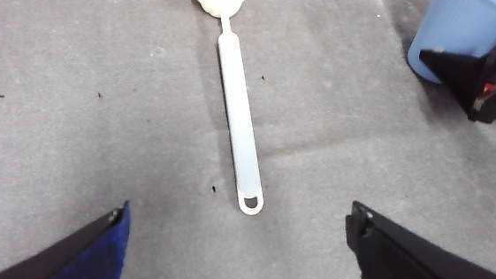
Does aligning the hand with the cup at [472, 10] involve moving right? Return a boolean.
True
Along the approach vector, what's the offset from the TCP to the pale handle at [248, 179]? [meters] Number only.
0.164
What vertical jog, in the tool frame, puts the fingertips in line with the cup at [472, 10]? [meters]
up 0.052
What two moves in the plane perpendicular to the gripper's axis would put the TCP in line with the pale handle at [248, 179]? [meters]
right 0.006, down 0.069
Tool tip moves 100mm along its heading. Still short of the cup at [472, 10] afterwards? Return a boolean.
True
